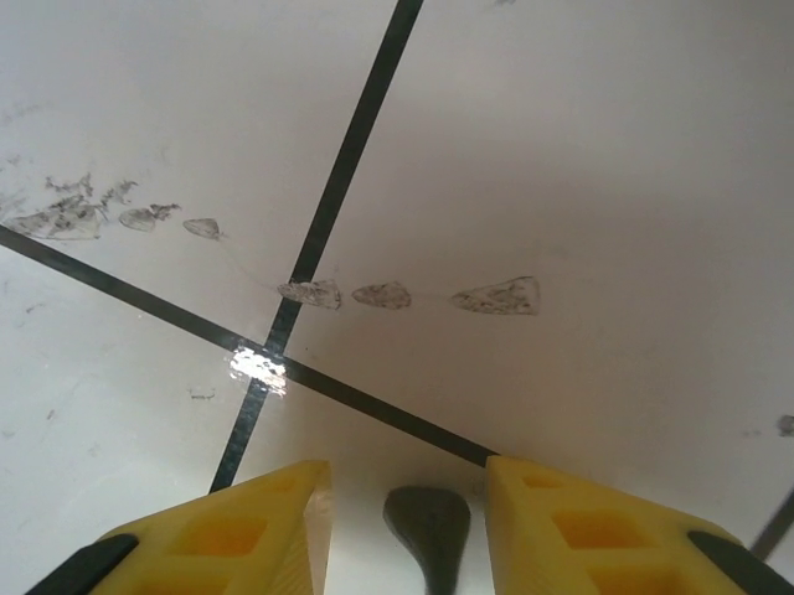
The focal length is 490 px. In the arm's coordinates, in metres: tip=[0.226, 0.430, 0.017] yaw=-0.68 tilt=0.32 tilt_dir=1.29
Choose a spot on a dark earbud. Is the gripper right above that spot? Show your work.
Dark earbud: pixel (428, 527)
Going straight down, the gripper lands at: (409, 474)
Gap right in the picture ≈ 0.004 m
Gap up in the picture ≈ -0.008 m
Picture right, in the arm's axes = (cos(yaw), sin(yaw)) = (cos(-0.68), sin(-0.68)) = (0.778, -0.629)
Picture up, in the arm's axes = (-sin(yaw), cos(yaw)) = (0.629, 0.778)
Move = gap right × picture right + gap up × picture up = 0.004 × (0.778, -0.629) + (-0.008) × (0.629, 0.778) = (-0.002, -0.009) m
Target = tip + move = (0.226, 0.430) + (-0.002, -0.009) = (0.224, 0.421) m
Length of the move = √((-0.002)² + (-0.009)²) = 0.009 m
Lined up (within 0.02 m)? 0.009 < 0.02, so yes
